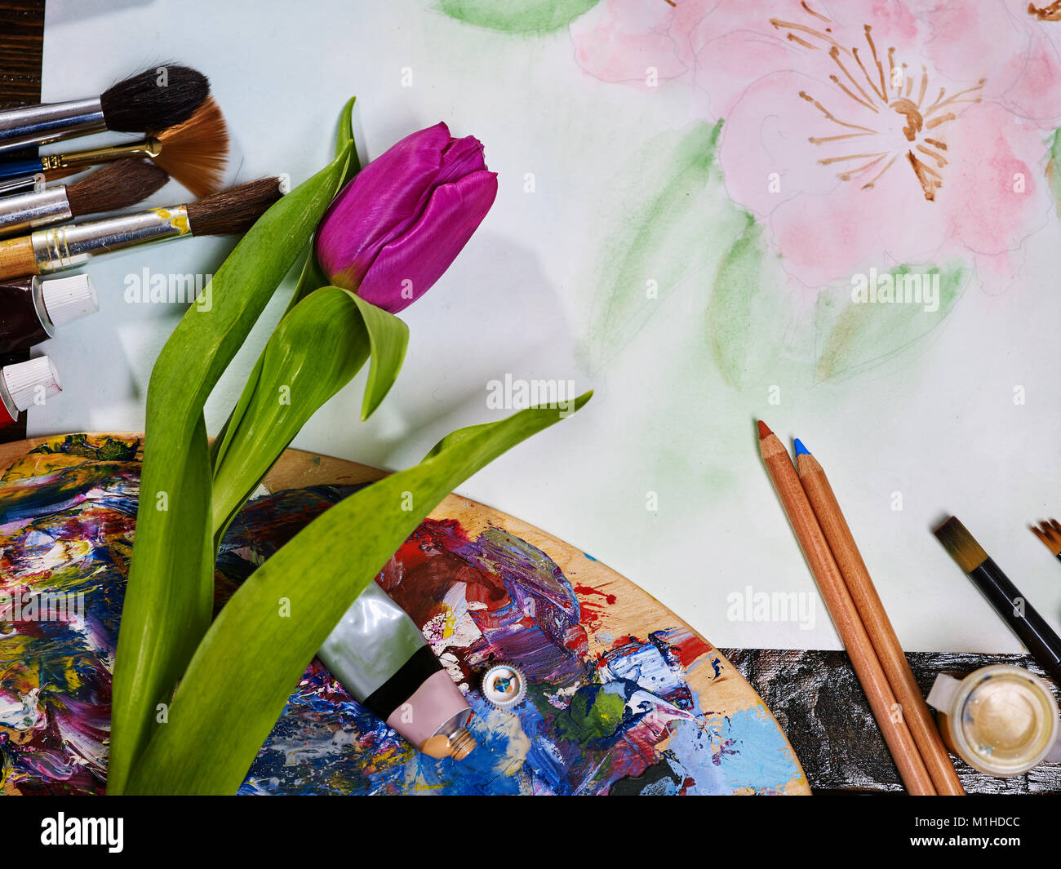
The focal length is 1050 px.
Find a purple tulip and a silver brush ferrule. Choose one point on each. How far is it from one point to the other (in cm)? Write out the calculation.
Purple tulip: at (406, 216), depth ≈ 25.1 cm
Silver brush ferrule: at (104, 237), depth ≈ 27.2 cm
Difference across the image ≈ 8.0 cm
Depth difference = 27.2 - 25.1 = 2.1 cm
Straight-line distance = √(difference across the image² + depth difference²) = √(8.0² + 2.1²) = 8.3 cm
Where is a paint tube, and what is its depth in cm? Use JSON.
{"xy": [398, 675], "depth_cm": 26.3}
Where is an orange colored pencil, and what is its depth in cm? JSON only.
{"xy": [845, 614], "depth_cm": 28.4}
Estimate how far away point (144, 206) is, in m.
0.282
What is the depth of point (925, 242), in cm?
30.0
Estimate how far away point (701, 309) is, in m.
0.295
